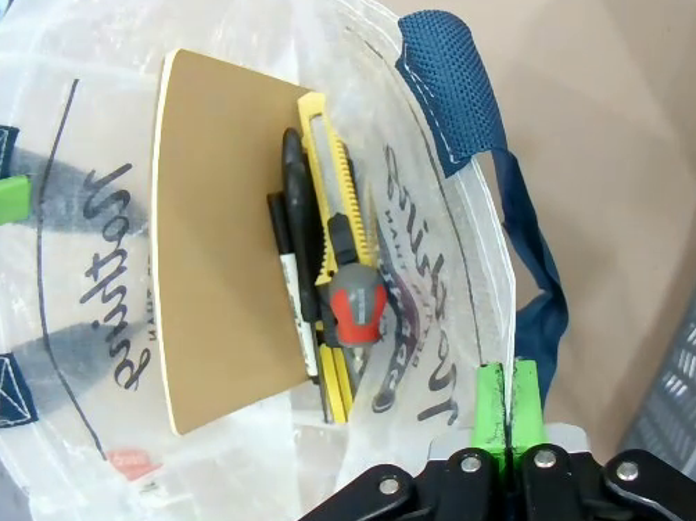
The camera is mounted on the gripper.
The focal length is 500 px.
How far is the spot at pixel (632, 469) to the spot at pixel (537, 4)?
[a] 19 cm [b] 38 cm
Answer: b
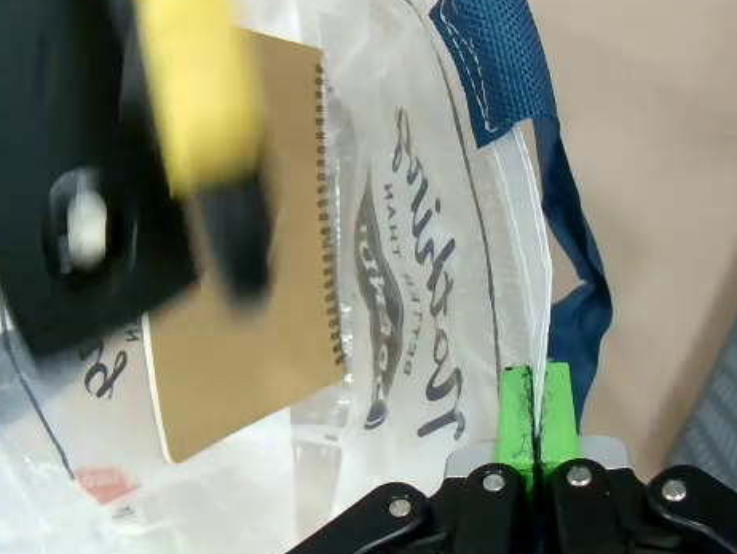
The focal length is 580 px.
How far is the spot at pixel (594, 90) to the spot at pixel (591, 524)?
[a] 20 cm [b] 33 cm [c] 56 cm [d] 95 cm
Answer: b
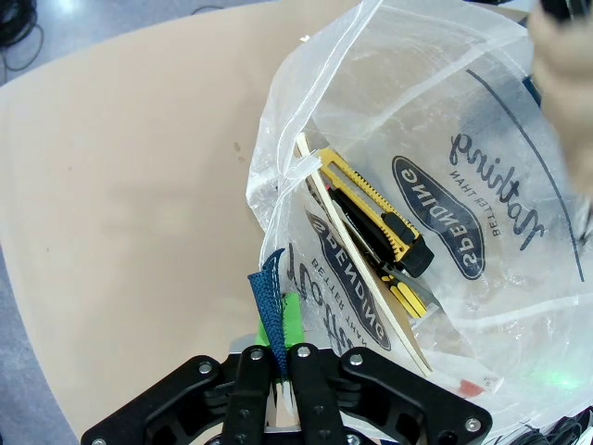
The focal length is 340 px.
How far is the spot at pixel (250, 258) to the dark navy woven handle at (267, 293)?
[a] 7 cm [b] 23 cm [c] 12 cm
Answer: b
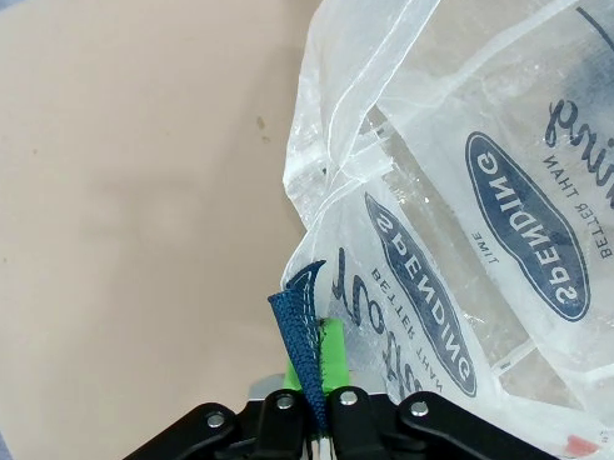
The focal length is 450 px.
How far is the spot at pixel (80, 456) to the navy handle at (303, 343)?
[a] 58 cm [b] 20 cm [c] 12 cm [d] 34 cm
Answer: d
